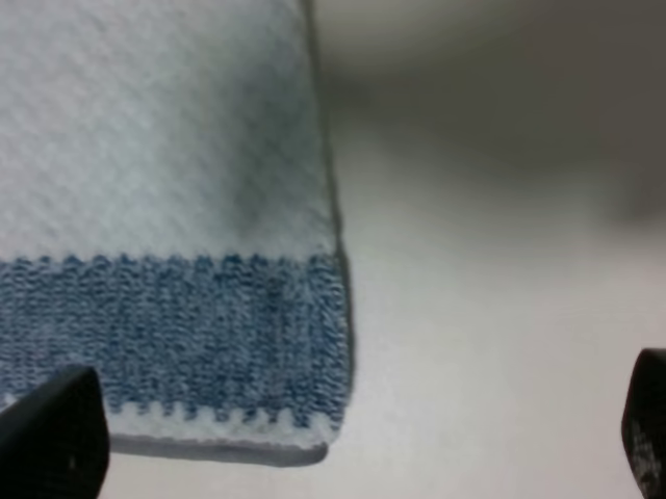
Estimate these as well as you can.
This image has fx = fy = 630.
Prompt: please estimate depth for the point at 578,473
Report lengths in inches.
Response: 7.2

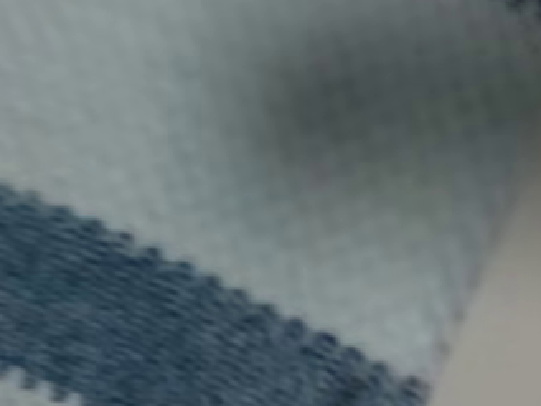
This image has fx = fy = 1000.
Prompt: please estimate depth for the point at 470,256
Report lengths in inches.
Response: 10.0

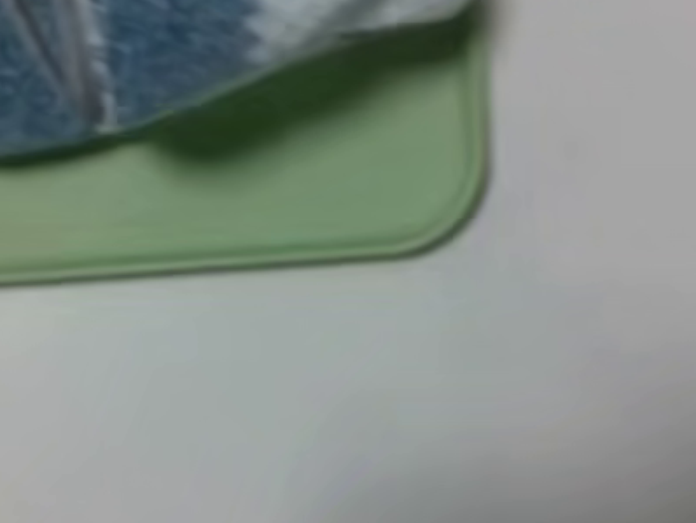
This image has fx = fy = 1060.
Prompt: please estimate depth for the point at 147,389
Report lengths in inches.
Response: 14.6

